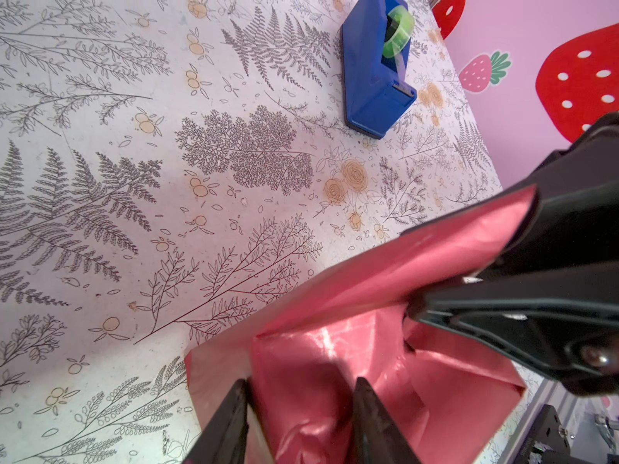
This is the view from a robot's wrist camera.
is the blue tape dispenser at [378, 24] more right than the gripper fingers
Write 1 for yes and 0 for no.
=> 1
Should the end effector go left or right so it's aligned with the gift box at [336, 332]?
=> right
Along the approach axis only, how far from the fingertips to the blue tape dispenser at [378, 24]? I need it in cm.
=> 30.4
How far is it, along the gripper's heading, from the fingertips to the gift box at [336, 332]? I need it in cm.
=> 1.0
Determine, in the wrist camera frame, whether the TCP must shift up or down to point straight at the blue tape dispenser at [378, 24].
=> up
